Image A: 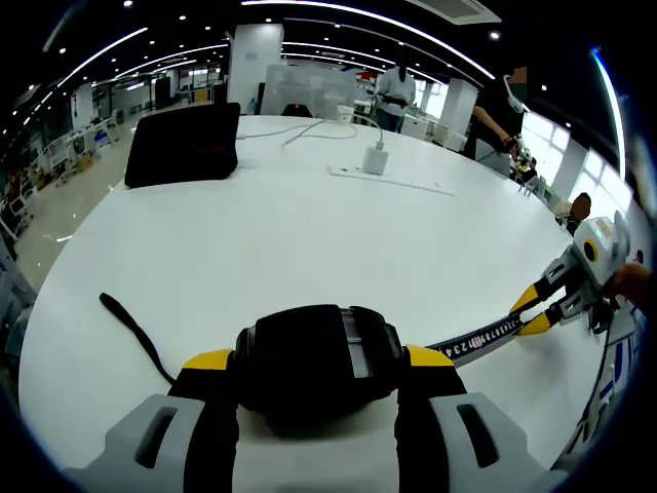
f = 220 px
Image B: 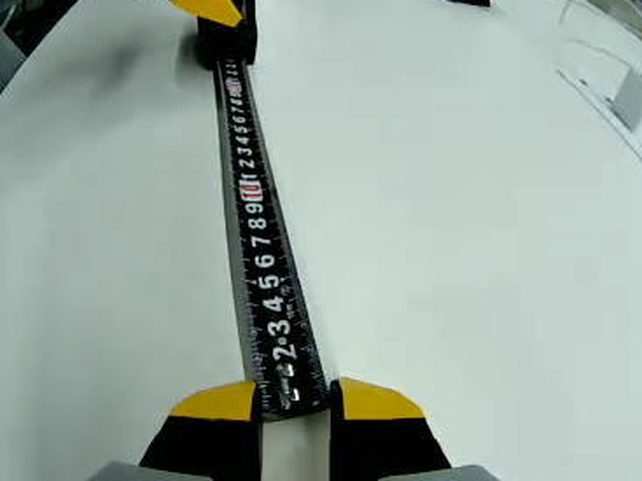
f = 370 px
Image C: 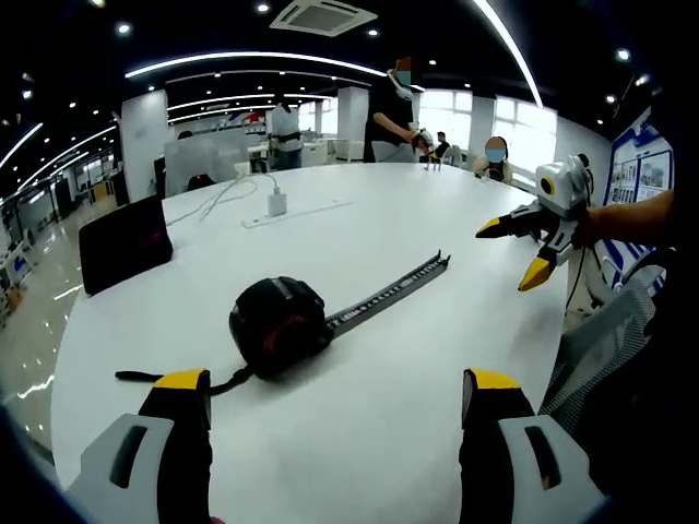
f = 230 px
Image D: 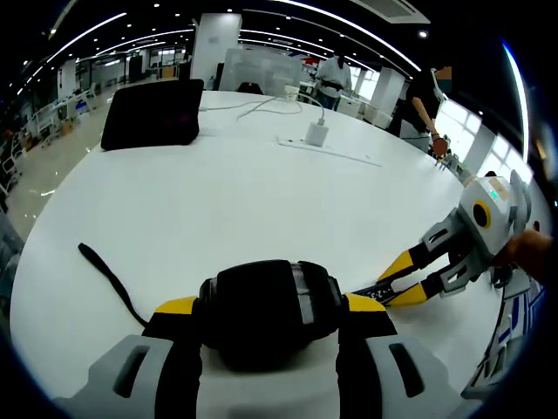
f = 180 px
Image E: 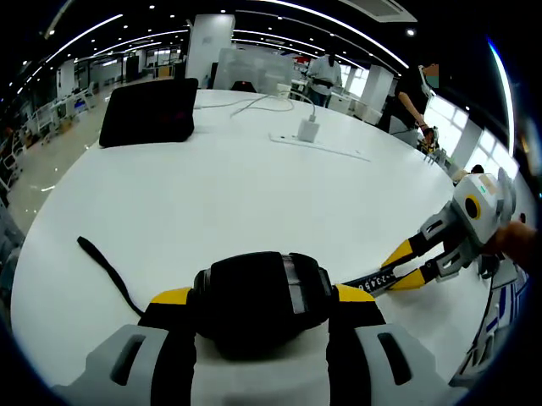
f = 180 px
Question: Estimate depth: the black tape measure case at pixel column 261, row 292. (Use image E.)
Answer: around 2.9 inches

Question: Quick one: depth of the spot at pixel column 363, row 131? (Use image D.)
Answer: around 29.1 inches

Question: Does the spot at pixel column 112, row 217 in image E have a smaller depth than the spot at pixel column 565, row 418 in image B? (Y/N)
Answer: N

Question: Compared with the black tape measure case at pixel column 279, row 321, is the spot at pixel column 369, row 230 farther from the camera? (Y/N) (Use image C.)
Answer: Y

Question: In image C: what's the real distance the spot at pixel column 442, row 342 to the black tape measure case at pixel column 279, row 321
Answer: around 7.5 inches

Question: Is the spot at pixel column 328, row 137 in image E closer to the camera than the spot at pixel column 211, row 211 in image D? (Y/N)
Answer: N

